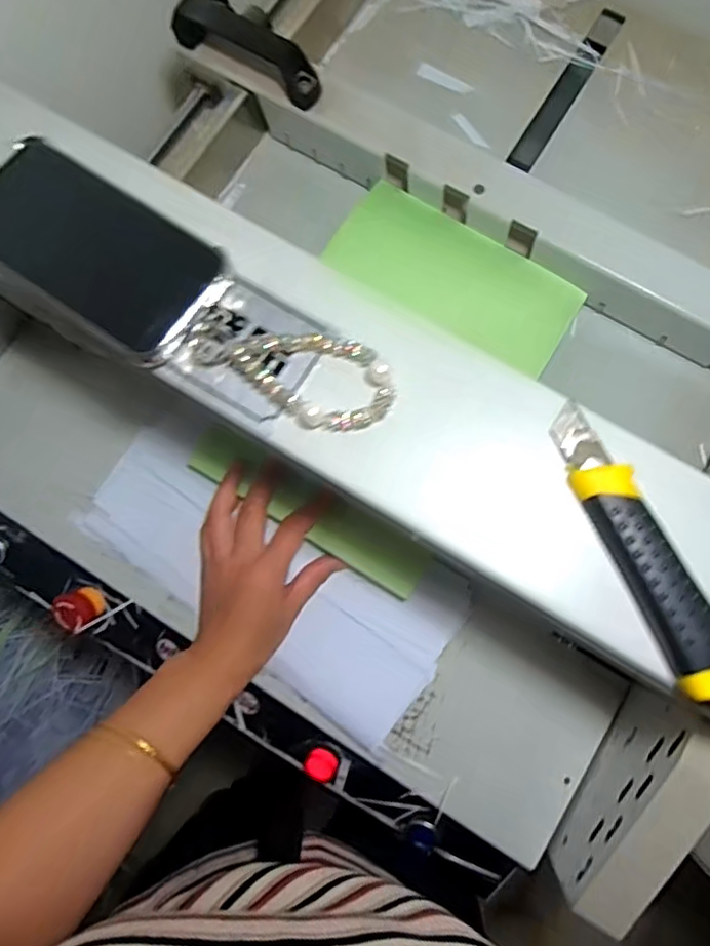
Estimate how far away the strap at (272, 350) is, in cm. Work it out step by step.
Opposite edges: (196, 316), (390, 411)
Actual size ~ 11.4 cm
Size in the image = sqrt((390 - 196)**2 + (411 - 316)**2) = 216 px
Focal length ~ 590 px
Depth = focal length * actual size / size in the image = 590 * 11.4 / 216 = 31.1 cm
